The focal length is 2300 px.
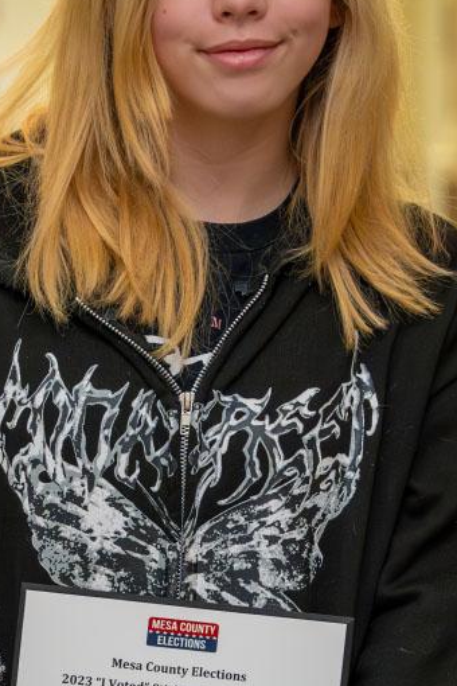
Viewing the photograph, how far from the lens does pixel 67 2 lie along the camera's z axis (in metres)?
1.91

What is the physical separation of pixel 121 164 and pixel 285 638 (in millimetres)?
414

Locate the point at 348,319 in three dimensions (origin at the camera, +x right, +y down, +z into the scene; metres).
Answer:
(0.10, -0.02, 1.89)

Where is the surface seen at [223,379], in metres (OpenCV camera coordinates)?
(0.00, 0.03, 1.89)

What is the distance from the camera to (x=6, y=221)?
6.32ft

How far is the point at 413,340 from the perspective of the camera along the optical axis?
193 centimetres

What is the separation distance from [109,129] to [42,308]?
0.16 metres

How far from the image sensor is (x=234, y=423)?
1.88m

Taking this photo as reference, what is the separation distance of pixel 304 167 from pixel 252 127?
2.5 inches

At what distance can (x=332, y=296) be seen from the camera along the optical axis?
1.93 meters

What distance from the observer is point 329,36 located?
6.58 ft

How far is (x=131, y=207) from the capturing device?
193 cm

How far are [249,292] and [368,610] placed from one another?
0.28m

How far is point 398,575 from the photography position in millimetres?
1903

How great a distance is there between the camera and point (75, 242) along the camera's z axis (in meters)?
1.89

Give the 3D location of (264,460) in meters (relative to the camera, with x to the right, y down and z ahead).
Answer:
(0.03, 0.10, 1.88)

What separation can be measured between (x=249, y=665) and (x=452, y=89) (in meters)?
8.11

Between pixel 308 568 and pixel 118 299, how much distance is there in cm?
27
